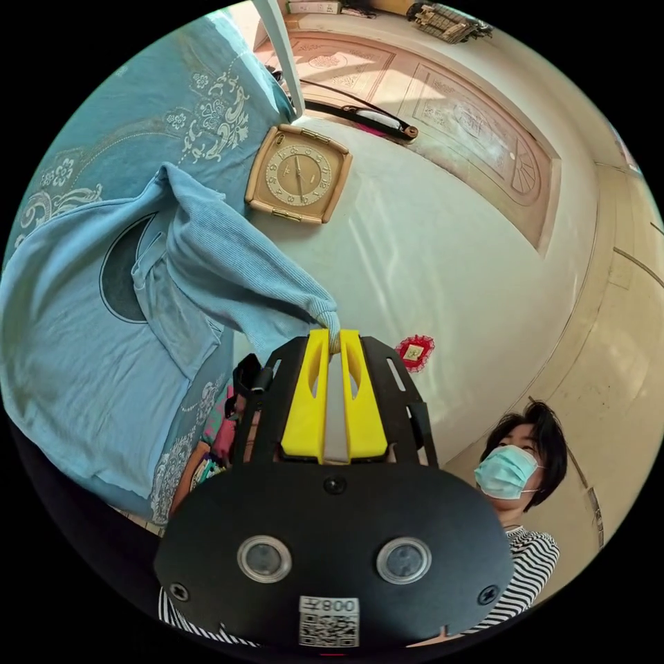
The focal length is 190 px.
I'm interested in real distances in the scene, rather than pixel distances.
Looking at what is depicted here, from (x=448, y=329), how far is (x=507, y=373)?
1361 millimetres

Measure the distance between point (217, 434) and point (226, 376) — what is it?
0.532 metres

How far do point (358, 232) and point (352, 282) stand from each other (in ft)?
1.195

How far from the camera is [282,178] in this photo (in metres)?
0.906

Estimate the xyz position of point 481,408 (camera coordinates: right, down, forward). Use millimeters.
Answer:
(2136, 1054, 2235)

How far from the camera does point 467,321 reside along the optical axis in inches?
61.18

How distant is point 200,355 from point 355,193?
4.592ft

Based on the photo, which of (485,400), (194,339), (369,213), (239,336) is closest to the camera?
(194,339)

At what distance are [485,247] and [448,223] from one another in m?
0.415

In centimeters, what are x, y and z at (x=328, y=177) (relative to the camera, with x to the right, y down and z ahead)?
(-4.3, -99.1, 97.0)

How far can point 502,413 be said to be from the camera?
239.8 cm

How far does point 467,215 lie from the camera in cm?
109.8

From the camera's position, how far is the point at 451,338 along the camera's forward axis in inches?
64.95

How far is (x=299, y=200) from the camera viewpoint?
1.021m

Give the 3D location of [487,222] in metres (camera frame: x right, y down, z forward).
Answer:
(1.219, -0.915, 1.103)

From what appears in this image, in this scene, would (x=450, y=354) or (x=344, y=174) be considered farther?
(x=450, y=354)

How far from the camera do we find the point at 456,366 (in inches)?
71.79

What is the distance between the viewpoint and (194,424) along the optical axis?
103.8cm

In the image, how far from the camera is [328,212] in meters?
1.084

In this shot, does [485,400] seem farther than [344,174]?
Yes

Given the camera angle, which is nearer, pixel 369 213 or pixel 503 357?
pixel 369 213

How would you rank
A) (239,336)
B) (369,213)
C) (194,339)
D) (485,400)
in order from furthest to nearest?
(485,400), (239,336), (369,213), (194,339)

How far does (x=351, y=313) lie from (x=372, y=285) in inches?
11.06
